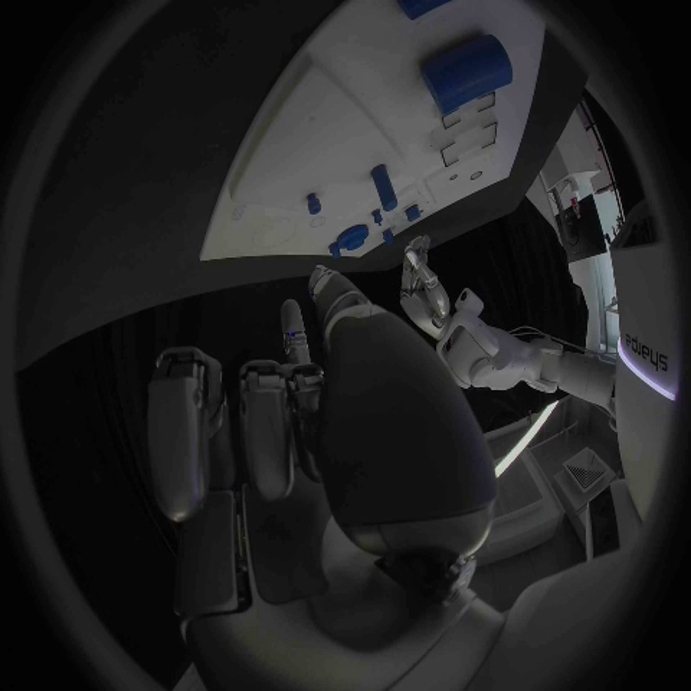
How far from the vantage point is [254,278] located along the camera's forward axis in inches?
14.22

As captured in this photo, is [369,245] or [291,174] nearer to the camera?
[291,174]

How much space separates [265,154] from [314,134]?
3.7cm

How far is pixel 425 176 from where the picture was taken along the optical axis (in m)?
0.218

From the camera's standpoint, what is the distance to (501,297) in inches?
38.07

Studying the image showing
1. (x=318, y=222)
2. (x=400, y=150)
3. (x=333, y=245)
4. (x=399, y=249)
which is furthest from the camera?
(x=399, y=249)

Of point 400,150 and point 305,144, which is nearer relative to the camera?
point 305,144

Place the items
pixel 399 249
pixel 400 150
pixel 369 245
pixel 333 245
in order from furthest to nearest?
pixel 399 249
pixel 369 245
pixel 333 245
pixel 400 150

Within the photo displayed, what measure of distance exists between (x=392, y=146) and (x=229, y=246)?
0.213 metres

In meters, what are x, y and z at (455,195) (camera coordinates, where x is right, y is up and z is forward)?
(0.221, 0.231, 0.289)

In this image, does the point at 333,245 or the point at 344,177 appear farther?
the point at 333,245

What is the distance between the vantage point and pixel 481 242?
98.0 centimetres

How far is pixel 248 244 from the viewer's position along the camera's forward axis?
23.4 centimetres

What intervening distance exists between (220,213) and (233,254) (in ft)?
0.287

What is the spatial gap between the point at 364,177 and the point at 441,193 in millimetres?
192

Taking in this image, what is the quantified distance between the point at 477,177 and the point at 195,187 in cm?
38.4

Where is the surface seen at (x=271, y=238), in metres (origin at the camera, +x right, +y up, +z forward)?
(-0.097, 0.121, 0.247)

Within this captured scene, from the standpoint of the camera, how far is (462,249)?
1.009m

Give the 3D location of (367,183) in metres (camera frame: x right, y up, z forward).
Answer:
(0.031, 0.146, 0.187)

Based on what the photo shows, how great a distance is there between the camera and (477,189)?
277 mm

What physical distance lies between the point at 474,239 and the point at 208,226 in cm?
136.4

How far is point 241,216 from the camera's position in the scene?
0.175m

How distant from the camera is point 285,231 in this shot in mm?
246
